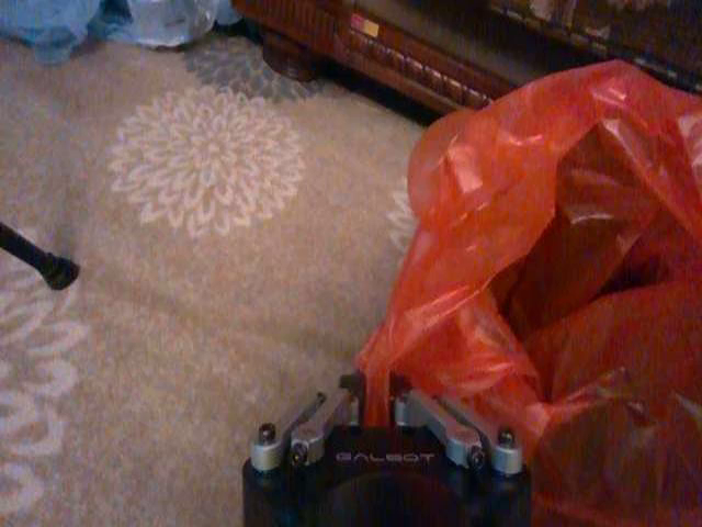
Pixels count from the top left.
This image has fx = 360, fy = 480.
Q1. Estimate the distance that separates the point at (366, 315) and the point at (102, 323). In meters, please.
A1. 0.344

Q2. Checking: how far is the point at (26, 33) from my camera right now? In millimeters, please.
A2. 647

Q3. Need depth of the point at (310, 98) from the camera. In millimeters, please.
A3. 811

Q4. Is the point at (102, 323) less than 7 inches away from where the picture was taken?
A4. No.

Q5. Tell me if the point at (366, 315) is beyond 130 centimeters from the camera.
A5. No.

